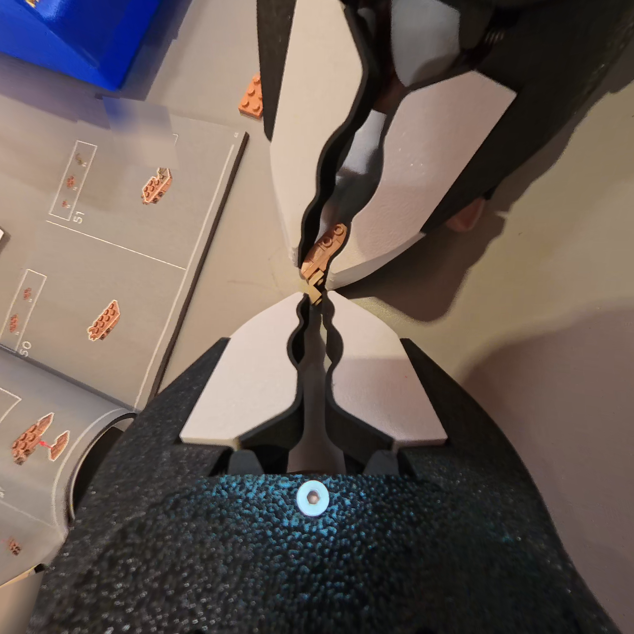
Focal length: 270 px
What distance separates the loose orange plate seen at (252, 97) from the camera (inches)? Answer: 6.5
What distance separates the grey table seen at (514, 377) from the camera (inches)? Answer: 5.1
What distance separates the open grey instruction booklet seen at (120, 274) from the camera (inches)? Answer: 6.7
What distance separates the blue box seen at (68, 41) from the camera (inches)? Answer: 5.5
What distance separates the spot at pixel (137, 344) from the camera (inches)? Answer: 6.4
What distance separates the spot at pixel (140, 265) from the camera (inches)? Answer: 6.6
